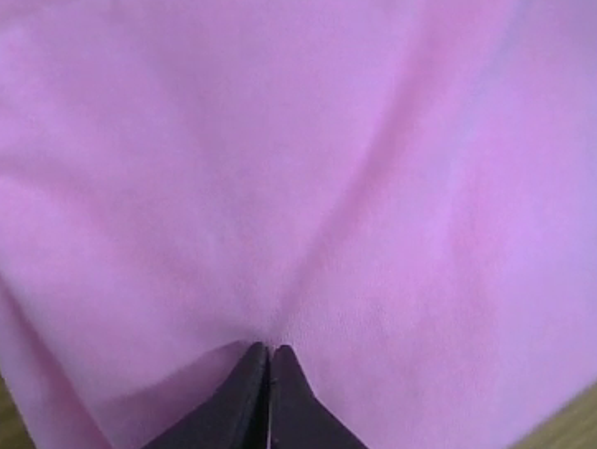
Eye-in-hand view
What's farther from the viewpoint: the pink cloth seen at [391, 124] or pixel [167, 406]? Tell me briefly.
The pink cloth seen at [391, 124] is more distant.
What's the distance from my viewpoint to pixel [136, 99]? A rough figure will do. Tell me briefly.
It's about 0.13 m away.
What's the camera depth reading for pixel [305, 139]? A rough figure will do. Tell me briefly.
Around 0.15 m.
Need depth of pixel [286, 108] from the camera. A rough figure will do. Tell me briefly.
0.15 m.
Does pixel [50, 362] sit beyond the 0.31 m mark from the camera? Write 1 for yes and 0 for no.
0
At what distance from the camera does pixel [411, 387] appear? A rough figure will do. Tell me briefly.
Somewhere near 0.18 m.
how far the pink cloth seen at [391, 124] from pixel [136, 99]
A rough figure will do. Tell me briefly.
Around 0.07 m.
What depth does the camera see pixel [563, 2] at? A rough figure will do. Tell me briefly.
Roughly 0.19 m.
